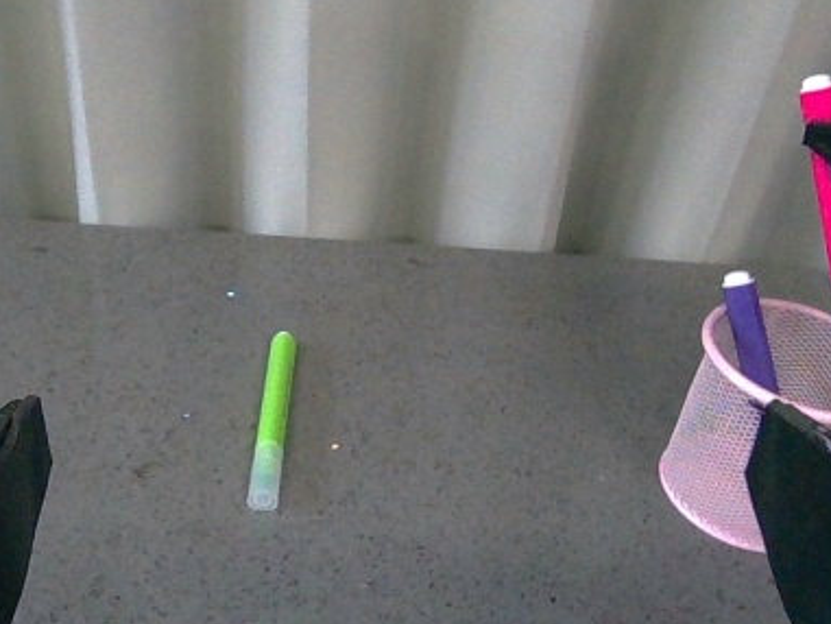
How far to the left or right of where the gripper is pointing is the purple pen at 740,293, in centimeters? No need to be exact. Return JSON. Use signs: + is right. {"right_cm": 20}
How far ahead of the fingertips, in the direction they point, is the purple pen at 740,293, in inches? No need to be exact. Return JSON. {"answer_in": 11}
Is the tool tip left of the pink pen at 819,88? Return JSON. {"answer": true}
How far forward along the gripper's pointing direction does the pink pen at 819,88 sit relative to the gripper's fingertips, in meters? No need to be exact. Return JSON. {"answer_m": 0.26}
